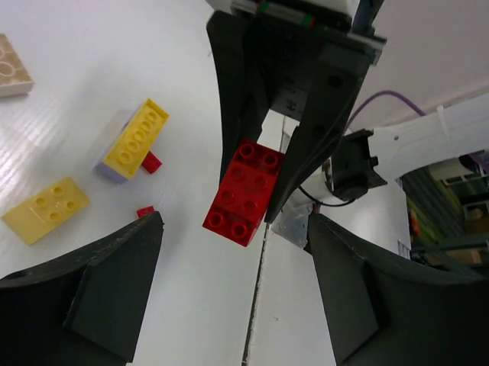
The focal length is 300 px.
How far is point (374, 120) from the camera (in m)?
0.76
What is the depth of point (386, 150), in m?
0.39
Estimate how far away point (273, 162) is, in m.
0.19
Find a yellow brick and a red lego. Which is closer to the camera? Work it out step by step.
Yellow brick: at (48, 209), depth ≈ 24.9 cm
Red lego: at (238, 209), depth ≈ 18.7 cm
Depths: 18.7 < 24.9
Closer: red lego
